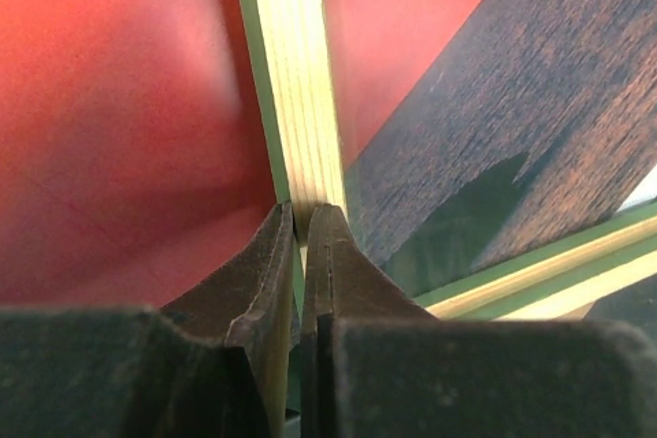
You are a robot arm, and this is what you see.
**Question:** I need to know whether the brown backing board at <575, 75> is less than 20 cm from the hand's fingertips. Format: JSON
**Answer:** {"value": true}

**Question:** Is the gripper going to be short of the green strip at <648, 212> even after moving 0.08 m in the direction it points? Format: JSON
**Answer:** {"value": false}

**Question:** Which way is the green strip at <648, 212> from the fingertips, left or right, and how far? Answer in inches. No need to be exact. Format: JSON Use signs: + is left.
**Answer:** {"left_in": -6}

